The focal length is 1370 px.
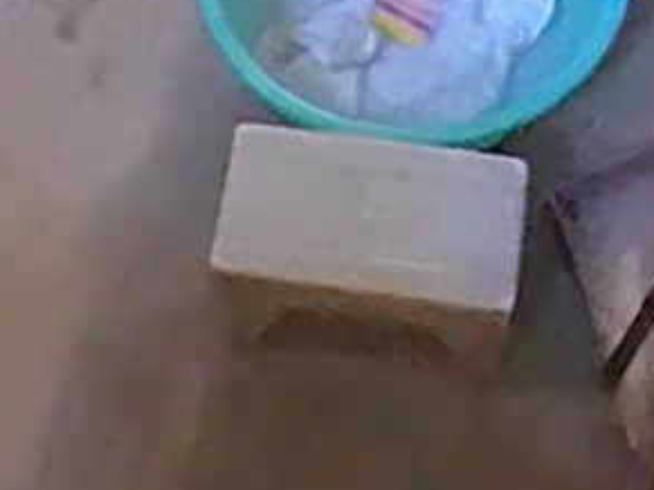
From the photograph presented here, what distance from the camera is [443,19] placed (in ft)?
4.059

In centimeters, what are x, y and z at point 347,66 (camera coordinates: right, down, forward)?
(1.7, -15.9, 121.3)

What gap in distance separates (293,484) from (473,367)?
0.176 metres

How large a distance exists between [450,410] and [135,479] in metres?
0.272

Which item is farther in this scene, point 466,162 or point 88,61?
point 88,61

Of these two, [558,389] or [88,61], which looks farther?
[88,61]

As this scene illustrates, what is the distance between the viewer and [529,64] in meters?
1.232

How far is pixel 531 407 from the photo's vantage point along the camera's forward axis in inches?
43.18

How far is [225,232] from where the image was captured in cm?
105.4

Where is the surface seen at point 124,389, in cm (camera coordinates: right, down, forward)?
(-17.4, 12.4, 117.5)

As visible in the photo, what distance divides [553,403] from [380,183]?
226 mm

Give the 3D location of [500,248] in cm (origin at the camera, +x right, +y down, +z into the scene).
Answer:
(12.8, 0.2, 102.7)

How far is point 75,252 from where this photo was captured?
120.6 cm

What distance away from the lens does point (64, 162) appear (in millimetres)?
1224

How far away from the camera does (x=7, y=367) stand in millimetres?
1190

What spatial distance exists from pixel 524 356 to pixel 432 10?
330 mm

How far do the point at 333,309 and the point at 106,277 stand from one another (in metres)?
0.207

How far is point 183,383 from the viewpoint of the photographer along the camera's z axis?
1169 mm

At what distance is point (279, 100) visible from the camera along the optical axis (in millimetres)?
1142

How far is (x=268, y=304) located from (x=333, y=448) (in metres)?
0.131

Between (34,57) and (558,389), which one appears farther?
(34,57)
